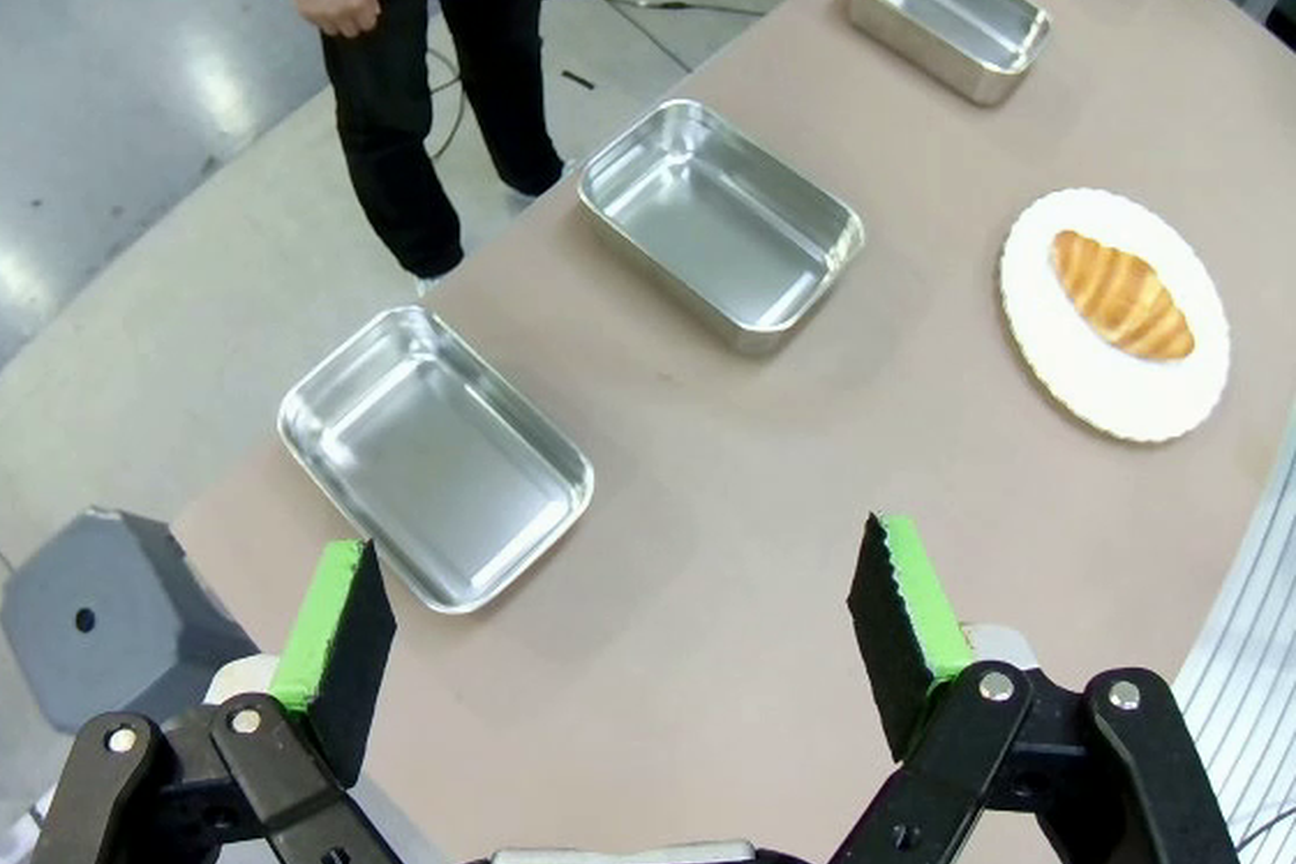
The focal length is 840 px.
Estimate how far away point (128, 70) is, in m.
2.079
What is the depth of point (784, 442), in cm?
54.2
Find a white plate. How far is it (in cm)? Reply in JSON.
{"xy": [1123, 396], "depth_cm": 52.1}
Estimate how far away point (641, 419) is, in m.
0.555
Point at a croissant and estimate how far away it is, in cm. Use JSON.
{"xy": [1114, 287], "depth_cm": 54.3}
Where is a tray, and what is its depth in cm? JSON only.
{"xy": [447, 467], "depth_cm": 53.9}
